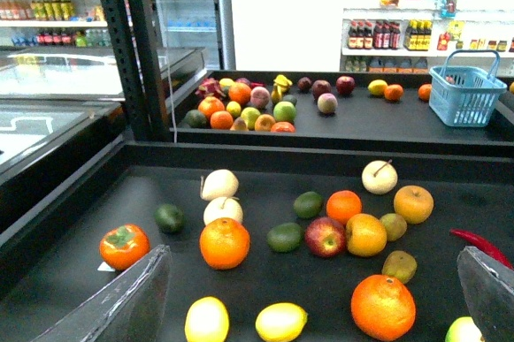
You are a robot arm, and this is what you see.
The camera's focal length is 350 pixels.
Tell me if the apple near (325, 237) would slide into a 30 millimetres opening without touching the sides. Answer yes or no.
no
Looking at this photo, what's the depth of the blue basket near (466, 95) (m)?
1.228 metres
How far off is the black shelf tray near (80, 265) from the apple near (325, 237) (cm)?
49.8 centimetres
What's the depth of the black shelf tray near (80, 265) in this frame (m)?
0.710 metres
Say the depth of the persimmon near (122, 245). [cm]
67.0 centimetres
